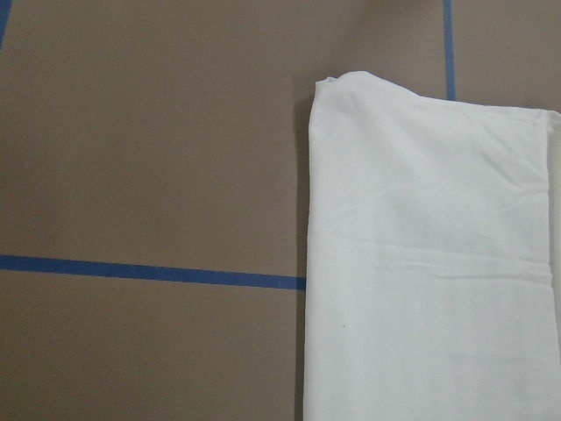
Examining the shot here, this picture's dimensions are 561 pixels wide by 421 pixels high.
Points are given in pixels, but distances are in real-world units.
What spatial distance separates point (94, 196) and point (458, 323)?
0.311 meters

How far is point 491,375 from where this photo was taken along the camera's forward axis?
13.62 inches

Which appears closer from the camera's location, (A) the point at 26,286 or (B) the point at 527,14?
(A) the point at 26,286

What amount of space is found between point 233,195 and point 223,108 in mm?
74

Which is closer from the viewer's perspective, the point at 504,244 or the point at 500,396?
the point at 500,396

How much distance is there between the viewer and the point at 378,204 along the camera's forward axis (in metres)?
0.351

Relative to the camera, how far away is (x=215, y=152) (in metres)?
0.328

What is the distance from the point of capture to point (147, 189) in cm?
30.9

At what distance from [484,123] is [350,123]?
5.66 inches

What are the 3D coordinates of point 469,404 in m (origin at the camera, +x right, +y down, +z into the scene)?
(0.156, 0.159, 0.336)

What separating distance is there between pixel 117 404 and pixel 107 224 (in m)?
0.124

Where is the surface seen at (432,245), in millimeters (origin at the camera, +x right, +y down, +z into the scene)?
(133, 28, 358)

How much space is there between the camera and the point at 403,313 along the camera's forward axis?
0.338m

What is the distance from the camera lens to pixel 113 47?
325 mm

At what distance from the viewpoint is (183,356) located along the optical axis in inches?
11.49

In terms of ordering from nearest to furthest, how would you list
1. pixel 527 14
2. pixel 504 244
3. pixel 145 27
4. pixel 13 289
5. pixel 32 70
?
1. pixel 13 289
2. pixel 32 70
3. pixel 145 27
4. pixel 504 244
5. pixel 527 14

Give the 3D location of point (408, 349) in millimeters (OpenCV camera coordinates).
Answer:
(104, 111, 333)

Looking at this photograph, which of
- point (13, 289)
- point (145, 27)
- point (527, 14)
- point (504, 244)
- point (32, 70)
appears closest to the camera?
point (13, 289)

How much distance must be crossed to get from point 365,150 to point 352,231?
7.3 cm

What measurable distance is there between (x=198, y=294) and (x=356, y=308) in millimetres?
125

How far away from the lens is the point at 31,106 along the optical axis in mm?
301

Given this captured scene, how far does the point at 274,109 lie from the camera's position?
350 mm

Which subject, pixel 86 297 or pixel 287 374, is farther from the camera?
pixel 287 374
